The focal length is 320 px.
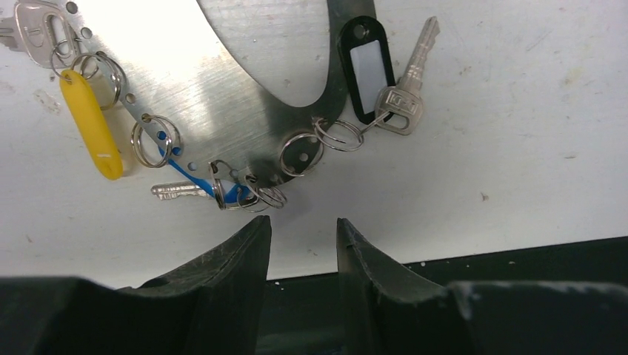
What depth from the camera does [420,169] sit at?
0.549 feet

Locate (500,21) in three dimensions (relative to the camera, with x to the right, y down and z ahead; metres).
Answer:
(0.085, -0.073, 0.144)

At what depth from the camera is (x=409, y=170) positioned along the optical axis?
167mm

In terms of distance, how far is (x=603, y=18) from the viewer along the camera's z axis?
148 mm

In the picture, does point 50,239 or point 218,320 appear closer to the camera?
point 218,320

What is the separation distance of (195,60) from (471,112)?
0.435ft

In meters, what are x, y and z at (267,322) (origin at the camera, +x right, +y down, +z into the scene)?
(-0.027, 0.085, 0.194)

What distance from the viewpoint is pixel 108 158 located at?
14.2 centimetres

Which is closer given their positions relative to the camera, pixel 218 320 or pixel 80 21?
pixel 218 320

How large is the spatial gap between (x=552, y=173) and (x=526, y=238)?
1.65 inches

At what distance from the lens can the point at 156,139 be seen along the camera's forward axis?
0.148 metres

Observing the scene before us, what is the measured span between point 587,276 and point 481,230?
8.9 cm

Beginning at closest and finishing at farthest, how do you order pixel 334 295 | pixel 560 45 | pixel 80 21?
pixel 80 21 < pixel 560 45 < pixel 334 295

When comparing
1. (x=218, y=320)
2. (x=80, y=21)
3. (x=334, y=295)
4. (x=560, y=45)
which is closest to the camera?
(x=218, y=320)

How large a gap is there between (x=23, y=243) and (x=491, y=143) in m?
0.247

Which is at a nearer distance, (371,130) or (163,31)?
(163,31)

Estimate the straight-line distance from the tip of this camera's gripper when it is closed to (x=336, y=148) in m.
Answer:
0.038

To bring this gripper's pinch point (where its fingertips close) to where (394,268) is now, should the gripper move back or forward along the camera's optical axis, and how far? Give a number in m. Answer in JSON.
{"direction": "back", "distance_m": 0.066}

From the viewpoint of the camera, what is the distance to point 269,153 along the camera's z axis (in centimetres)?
15.7

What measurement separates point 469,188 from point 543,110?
0.053 meters

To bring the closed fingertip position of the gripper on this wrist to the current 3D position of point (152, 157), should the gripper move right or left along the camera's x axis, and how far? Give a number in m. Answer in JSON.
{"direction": "left", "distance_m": 0.071}

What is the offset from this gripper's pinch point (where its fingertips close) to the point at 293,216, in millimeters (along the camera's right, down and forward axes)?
(-5, 2, 21)

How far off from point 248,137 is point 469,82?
0.109m

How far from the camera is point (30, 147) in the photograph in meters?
0.145

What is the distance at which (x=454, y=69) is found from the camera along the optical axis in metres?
0.150

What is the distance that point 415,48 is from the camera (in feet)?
0.476

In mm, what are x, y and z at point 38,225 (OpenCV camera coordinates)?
(-138, 22, 160)
